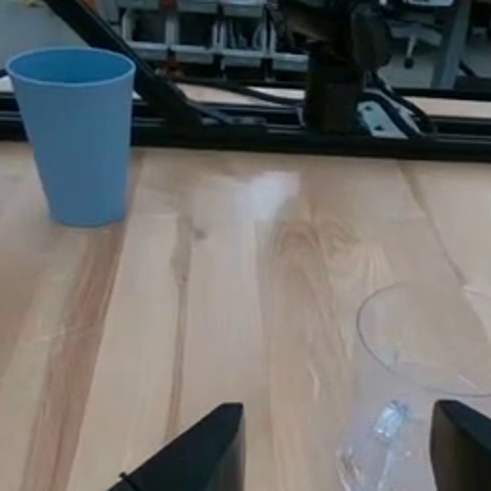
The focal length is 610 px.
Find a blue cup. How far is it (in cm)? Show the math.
Pixel: (93, 169)
Edges: (69, 48), (69, 225)
Span in the image = 225 − 48 = 177 px
Actual span ≈ 12.2 cm
Distance from the camera = focal length × actual span / span in the image = 610 × 12.2 / 177 = 42.0 cm
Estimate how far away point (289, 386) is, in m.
0.330
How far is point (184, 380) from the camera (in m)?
0.326
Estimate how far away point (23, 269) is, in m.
0.395
